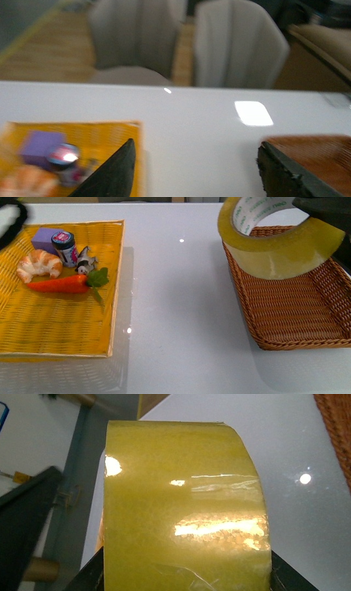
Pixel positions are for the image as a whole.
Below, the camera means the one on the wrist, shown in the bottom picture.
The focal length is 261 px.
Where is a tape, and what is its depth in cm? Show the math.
Location: (188, 539)
Edge pixels: (103, 529), (268, 529)
Apparent size = 268 - 103 = 165 px
True size ≈ 4.8 cm
Depth = focal length · true size / apparent size = 261 · 4.8 / 165 = 7.6 cm
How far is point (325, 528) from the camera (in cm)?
32.0
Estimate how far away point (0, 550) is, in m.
0.153
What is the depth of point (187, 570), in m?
0.072
